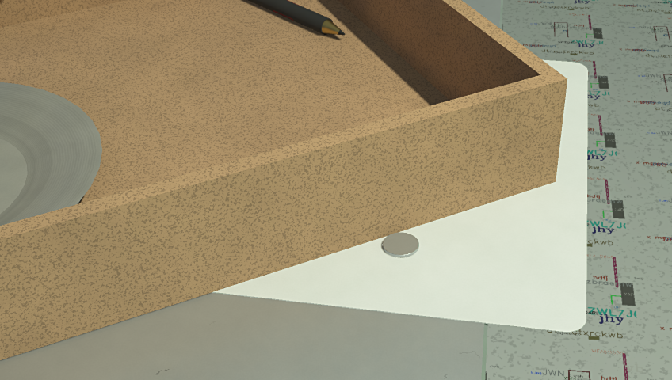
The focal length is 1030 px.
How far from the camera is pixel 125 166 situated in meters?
0.68

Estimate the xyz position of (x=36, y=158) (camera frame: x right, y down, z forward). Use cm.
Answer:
(-19.7, -2.1, 67.7)

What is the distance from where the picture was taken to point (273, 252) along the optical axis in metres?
0.58

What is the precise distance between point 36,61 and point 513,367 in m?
0.97

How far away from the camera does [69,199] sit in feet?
2.05

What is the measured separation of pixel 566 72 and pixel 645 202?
1172mm

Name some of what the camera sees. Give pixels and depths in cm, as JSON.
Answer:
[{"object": "coin", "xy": [400, 245], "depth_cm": 60.4}]

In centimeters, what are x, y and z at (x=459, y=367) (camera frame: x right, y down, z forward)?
(6.3, 9.1, 52.6)

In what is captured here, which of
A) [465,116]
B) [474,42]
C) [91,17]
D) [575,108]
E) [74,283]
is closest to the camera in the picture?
[74,283]

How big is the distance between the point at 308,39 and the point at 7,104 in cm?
23.6

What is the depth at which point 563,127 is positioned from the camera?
27.76 inches

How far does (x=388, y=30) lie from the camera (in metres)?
0.80

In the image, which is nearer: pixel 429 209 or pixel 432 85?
pixel 429 209

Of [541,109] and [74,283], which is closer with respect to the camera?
[74,283]

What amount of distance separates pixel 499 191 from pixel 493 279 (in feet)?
0.25

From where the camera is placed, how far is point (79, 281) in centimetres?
53.5

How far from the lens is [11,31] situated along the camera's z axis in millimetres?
843

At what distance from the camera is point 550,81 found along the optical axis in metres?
0.61
